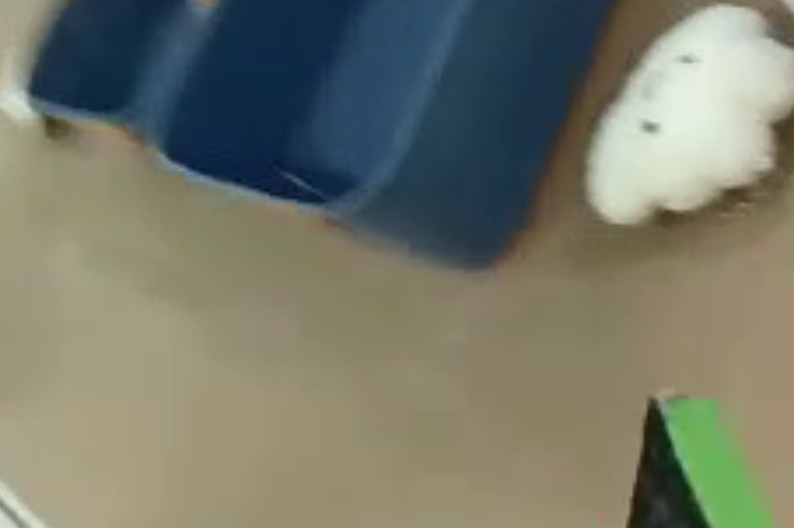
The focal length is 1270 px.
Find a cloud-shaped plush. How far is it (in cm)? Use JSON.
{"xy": [687, 131], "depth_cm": 47.8}
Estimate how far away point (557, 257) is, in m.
0.548
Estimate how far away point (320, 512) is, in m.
0.580
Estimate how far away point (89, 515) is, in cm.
70.7
